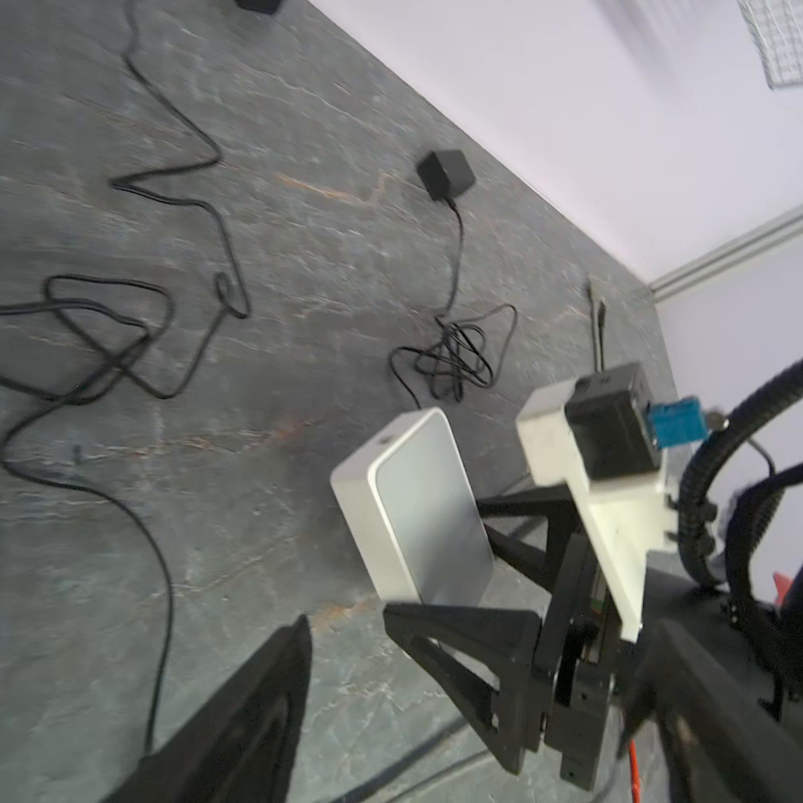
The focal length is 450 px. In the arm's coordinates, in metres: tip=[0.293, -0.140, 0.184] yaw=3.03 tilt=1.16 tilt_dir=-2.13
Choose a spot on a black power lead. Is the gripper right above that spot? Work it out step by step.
Black power lead: pixel (111, 372)
Spot straight below the gripper: (191, 661)
Error right in the image ~ -0.065 m
Error up in the image ~ 0.109 m
Image right, in the arm's axes = (cos(yaw), sin(yaw)) = (cos(3.03), sin(3.03)) = (-0.994, 0.111)
Image up, in the arm's axes = (-sin(yaw), cos(yaw)) = (-0.111, -0.994)
Move = error right * image right + error up * image up = -0.065 * (-0.994, 0.111) + 0.109 * (-0.111, -0.994) = (0.053, -0.116) m
Target = tip + move = (0.293, -0.140) + (0.053, -0.116) = (0.346, -0.256) m
Distance to move = sqrt(0.053**2 + (-0.116)**2) = 0.128 m
Lined up (within 0.02 m)? 0.128 >= 0.02, so no
